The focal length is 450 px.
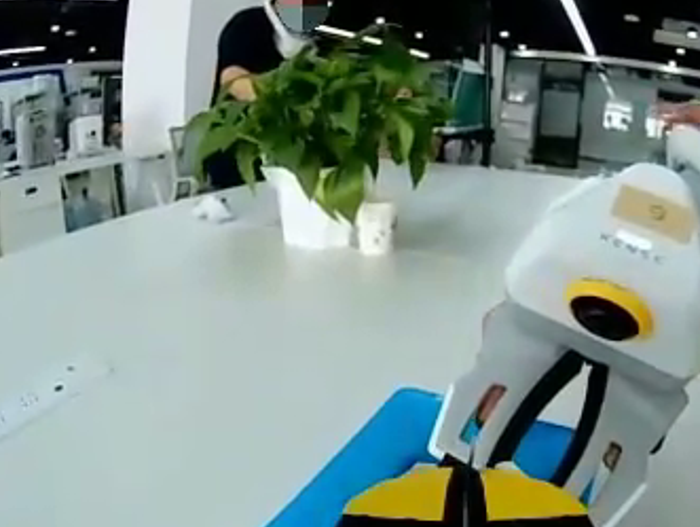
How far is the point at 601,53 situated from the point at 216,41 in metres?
4.162

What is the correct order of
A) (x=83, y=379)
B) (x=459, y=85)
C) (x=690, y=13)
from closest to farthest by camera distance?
(x=83, y=379)
(x=459, y=85)
(x=690, y=13)

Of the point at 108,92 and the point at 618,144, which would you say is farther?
the point at 108,92

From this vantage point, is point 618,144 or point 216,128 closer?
point 216,128

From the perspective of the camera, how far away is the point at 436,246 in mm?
689

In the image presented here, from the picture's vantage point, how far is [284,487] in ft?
0.804

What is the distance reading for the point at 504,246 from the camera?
68.3cm

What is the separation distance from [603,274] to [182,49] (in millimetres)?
3098

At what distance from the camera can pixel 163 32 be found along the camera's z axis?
2657mm

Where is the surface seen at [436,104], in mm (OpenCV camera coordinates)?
(115, -225, 597)

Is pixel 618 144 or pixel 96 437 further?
pixel 618 144

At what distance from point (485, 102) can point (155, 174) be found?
226.0cm

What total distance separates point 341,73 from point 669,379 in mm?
577

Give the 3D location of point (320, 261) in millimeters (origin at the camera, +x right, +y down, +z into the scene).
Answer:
(-43, -3, 639)

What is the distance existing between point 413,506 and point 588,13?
5.427 m

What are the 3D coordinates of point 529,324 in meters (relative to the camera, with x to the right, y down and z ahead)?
(0.065, 0.023, 0.153)

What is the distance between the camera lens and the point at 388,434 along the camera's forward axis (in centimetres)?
23.1

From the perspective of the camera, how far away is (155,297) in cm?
52.7

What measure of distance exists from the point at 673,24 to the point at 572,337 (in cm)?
551.3

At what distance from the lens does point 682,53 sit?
3.617 m

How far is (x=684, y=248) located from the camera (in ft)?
0.324

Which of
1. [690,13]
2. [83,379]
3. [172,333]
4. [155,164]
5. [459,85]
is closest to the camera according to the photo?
[83,379]

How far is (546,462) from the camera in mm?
206
